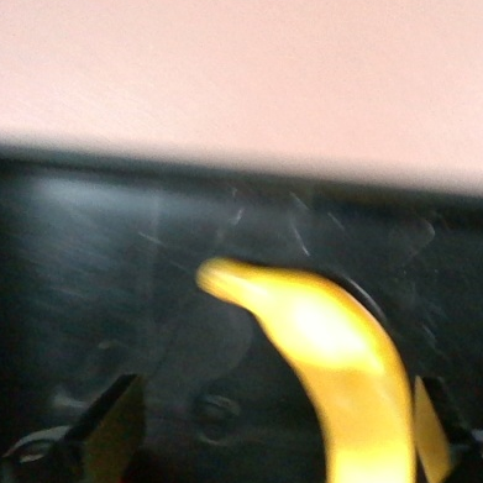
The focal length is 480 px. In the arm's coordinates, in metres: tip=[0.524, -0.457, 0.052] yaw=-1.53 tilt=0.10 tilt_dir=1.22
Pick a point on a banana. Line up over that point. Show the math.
Banana: pixel (340, 353)
Spot straight below the gripper: (292, 371)
Offset right in the picture ≈ 0.019 m
Offset up in the picture ≈ 0.010 m
Picture right, in the arm's axes = (cos(yaw), sin(yaw)) = (cos(-1.53), sin(-1.53)) = (0.041, -0.999)
Picture up, in the arm's axes = (-sin(yaw), cos(yaw)) = (0.999, 0.041)
Move = offset right * picture right + offset up * picture up = 0.019 * (0.041, -0.999) + 0.010 * (0.999, 0.041) = (0.011, -0.019) m
Goal = tip + move = (0.524, -0.457) + (0.011, -0.019) = (0.535, -0.476) m
Length of the move = sqrt(0.011^2 + (-0.019)^2) = 0.022 m
Lined up already (within 0.02 m)? 0.022 >= 0.02, so no
